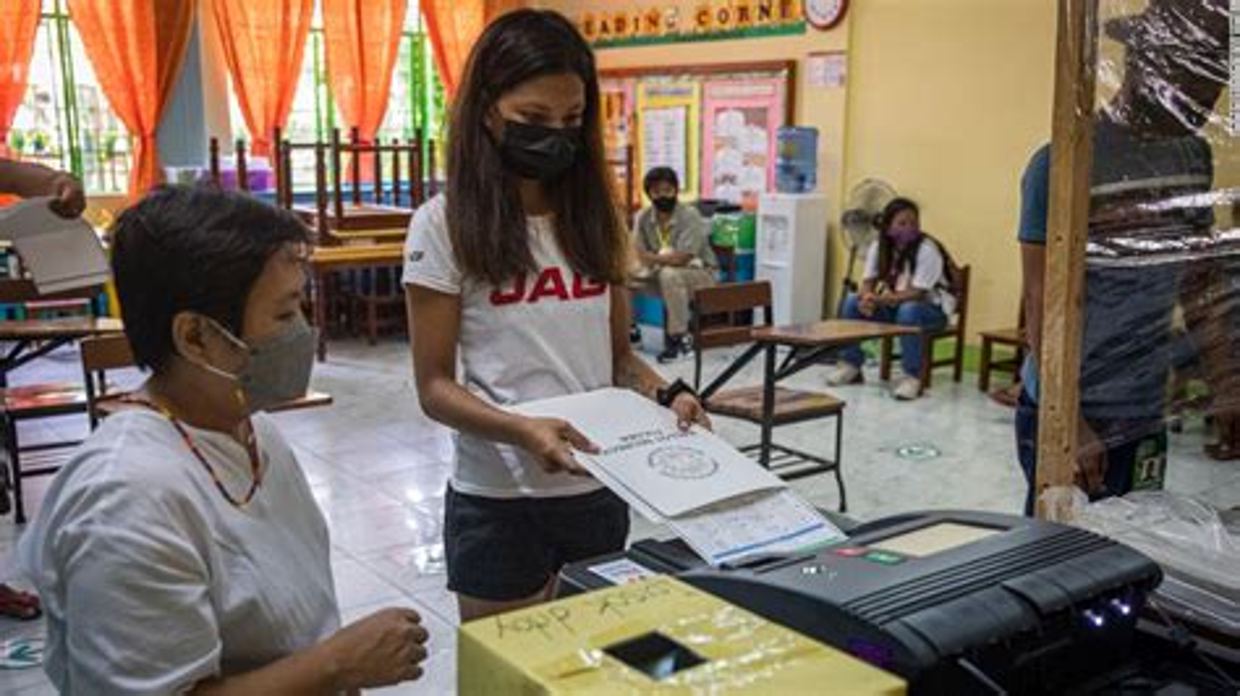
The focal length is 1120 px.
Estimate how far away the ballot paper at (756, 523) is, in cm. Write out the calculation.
Edges: (667, 523), (846, 537)
Real span ≈ 17.9 cm
Apparent span = √((846 - 667)² + (537 - 523)²) = 180 px
Depth = focal length × real span / apparent span = 1120 × 17.9 / 180 = 111.4 cm
